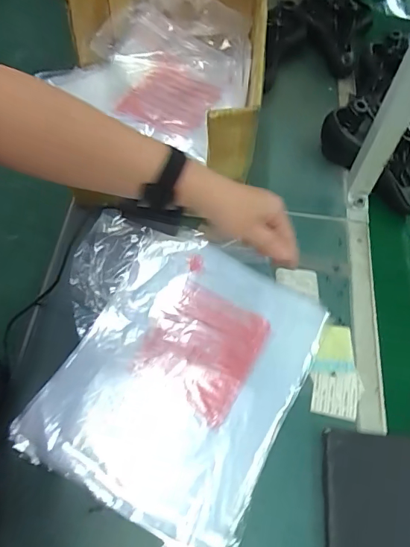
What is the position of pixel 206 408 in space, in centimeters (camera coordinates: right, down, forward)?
(0.3, 19.1, 57.7)

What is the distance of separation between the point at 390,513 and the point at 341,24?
3.208 feet

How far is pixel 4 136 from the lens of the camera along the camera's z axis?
349mm

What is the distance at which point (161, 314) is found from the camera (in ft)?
2.114

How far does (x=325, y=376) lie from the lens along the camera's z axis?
0.608 m

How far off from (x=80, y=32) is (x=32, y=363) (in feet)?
1.865

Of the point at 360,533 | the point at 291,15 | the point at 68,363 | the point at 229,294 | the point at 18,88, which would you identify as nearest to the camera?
the point at 18,88

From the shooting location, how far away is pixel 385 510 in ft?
1.692

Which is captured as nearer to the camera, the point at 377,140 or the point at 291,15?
the point at 377,140

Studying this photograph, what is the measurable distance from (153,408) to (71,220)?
339mm

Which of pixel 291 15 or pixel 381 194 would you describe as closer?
pixel 381 194

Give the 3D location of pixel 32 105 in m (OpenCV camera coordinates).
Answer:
(-0.137, -0.133, 0.343)

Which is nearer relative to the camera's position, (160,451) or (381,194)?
(160,451)

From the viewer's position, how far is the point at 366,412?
0.581 m

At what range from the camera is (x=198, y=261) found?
68.2 cm

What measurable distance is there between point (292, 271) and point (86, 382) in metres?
0.372

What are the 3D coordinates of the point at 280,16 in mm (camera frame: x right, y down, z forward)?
(163, -549, 910)

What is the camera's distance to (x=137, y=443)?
55.2 centimetres

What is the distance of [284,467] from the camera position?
54.6 centimetres

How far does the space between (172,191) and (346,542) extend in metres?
0.475

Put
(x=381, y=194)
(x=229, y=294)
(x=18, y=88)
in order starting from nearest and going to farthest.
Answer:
(x=18, y=88)
(x=229, y=294)
(x=381, y=194)

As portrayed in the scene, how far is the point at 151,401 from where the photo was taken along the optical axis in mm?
582

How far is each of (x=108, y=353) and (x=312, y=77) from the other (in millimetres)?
766
